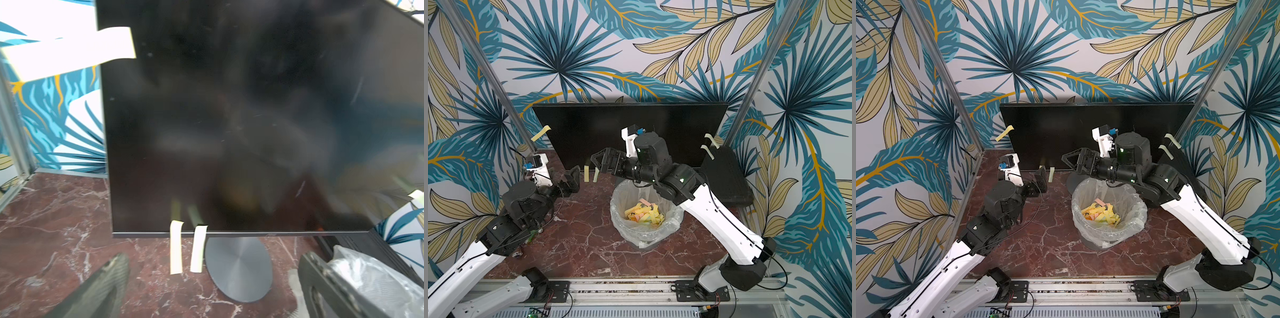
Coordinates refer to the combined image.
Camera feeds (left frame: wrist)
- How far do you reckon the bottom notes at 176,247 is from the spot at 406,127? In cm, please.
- 37.9 centimeters
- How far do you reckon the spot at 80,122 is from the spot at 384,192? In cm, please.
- 76.8 centimeters
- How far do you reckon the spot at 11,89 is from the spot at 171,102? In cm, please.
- 55.3 centimeters
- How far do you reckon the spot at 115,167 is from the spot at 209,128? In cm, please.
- 11.9 centimeters
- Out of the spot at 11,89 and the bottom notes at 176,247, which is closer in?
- the bottom notes at 176,247
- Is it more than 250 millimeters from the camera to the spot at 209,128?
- no
